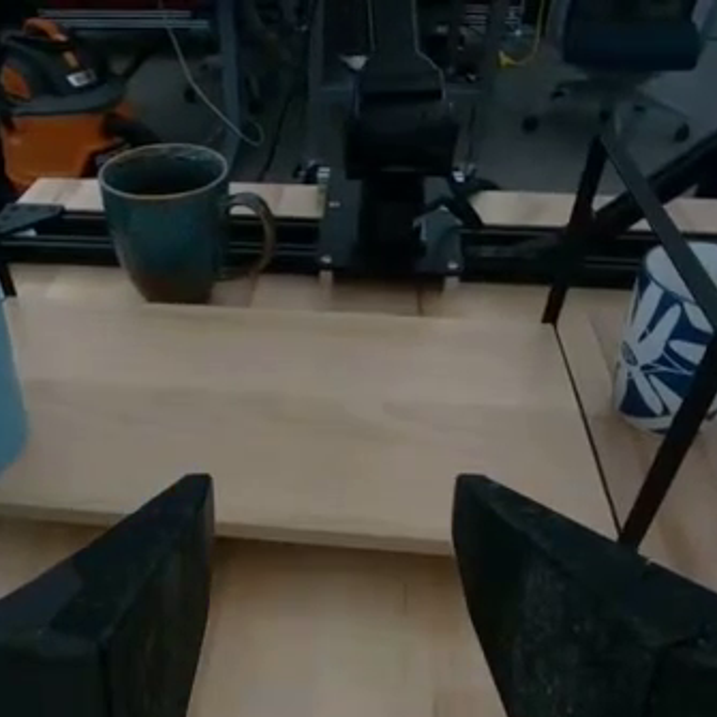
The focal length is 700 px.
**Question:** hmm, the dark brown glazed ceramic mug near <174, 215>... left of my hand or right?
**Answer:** left

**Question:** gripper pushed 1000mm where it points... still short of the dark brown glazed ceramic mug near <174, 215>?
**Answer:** no

